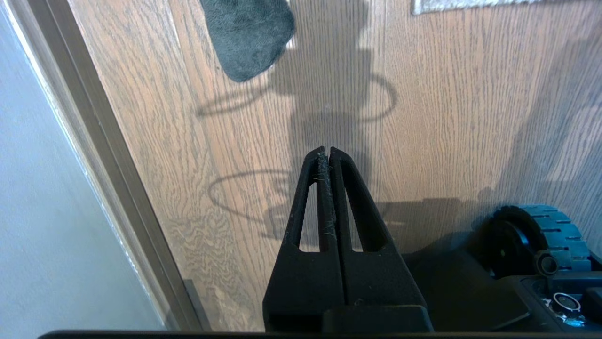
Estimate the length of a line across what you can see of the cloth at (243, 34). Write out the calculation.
Actual span ≈ 10.0 cm
Edges: (211, 43), (294, 21)
Span in pixels = sqrt((294 - 211)^2 + (43 - 21)^2) = 86 px
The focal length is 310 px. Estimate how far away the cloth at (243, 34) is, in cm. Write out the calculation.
Distance = focal length * actual span / span in pixels = 310 * 10.0 / 86 = 36.0 cm
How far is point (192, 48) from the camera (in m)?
0.379
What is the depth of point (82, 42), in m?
0.368
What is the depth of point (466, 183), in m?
0.479
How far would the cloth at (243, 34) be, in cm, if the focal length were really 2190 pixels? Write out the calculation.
Distance = focal length * actual span / span in pixels = 2190 * 10.0 / 86 = 254.7 cm
